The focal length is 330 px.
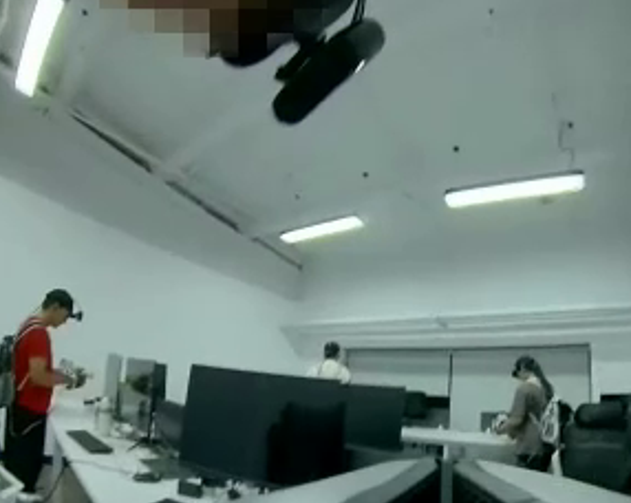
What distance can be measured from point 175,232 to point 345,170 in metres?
2.077

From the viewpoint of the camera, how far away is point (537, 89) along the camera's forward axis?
75.68 inches

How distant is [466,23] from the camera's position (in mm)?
1753

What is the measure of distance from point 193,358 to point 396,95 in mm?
3400

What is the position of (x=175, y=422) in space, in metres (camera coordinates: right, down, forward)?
(-0.787, 0.843, 1.694)

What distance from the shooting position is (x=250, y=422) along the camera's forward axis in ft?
3.208

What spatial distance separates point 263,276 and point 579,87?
4.194 m

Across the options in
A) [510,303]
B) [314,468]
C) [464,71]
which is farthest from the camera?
[510,303]

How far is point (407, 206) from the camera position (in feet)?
11.430

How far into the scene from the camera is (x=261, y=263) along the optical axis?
4.837 meters

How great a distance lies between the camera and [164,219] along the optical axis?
4.004m

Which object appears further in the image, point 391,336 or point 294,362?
point 294,362

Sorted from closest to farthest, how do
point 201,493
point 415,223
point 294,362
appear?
1. point 201,493
2. point 415,223
3. point 294,362

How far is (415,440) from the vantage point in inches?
106.18

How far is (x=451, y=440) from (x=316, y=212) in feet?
9.231

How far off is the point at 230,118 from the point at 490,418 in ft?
12.456

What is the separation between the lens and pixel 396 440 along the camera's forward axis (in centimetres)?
100.6

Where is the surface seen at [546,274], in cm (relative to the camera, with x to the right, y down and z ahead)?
(219.5, 16.9, 270.2)

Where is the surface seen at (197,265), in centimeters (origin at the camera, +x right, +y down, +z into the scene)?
(-139.9, 14.6, 418.4)

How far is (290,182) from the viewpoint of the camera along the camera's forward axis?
148.64 inches

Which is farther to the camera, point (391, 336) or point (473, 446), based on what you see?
point (391, 336)

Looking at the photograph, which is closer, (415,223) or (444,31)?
(444,31)

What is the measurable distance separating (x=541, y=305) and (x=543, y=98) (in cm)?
189.6
